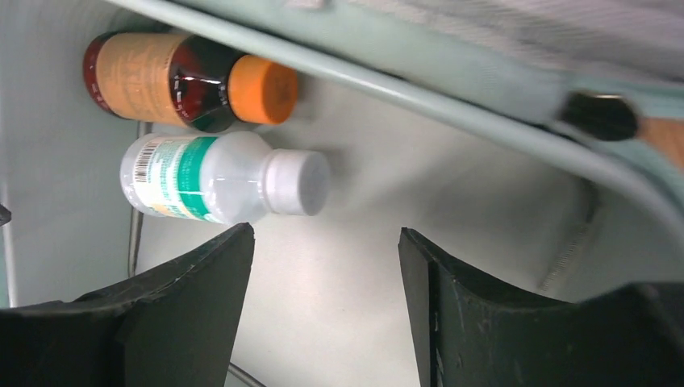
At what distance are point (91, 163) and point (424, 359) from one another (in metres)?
0.20

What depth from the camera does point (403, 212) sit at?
0.16 meters

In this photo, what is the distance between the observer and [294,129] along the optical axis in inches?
6.78

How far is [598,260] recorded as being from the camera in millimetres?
138

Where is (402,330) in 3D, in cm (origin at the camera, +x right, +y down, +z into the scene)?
(3.3, 7.0, 17.5)

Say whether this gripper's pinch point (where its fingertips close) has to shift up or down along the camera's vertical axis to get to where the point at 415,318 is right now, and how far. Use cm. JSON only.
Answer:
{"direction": "down", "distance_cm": 2.4}

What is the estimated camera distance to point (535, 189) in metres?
0.14

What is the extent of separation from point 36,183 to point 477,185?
0.21 metres

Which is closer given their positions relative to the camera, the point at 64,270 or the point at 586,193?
the point at 586,193

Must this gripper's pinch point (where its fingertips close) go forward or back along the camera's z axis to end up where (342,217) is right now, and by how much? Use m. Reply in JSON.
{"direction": "forward", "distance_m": 0.024}

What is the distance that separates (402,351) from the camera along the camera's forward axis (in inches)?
7.01

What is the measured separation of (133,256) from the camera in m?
0.25

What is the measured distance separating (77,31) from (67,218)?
0.10 metres

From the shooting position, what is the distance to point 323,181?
15.8 centimetres

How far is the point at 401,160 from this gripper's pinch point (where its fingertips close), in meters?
0.05

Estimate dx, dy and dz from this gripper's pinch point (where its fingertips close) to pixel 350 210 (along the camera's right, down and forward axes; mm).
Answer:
(12, -8, 21)

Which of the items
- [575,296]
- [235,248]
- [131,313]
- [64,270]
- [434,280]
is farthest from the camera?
[64,270]

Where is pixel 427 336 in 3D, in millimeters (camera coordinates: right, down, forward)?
(26, 42, 99)

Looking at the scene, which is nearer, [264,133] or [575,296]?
[575,296]

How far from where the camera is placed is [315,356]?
0.20 m

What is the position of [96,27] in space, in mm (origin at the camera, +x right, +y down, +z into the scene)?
(-112, -76, 158)

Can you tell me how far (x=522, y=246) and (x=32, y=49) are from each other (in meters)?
0.23

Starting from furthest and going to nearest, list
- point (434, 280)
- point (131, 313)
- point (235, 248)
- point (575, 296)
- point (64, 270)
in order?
point (64, 270) → point (575, 296) → point (235, 248) → point (434, 280) → point (131, 313)

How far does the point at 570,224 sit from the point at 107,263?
0.878ft

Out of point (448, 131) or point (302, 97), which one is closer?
point (448, 131)

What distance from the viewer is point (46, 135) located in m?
0.17

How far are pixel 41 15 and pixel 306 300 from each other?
0.588ft
